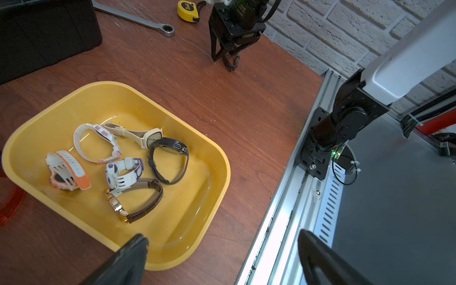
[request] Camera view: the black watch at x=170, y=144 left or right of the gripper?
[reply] left
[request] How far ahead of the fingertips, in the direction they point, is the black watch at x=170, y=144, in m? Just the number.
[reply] 0.161
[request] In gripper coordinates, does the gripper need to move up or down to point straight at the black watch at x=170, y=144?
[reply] down
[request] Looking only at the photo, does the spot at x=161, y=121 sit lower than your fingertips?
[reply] no
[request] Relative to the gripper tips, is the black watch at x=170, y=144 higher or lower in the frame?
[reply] higher
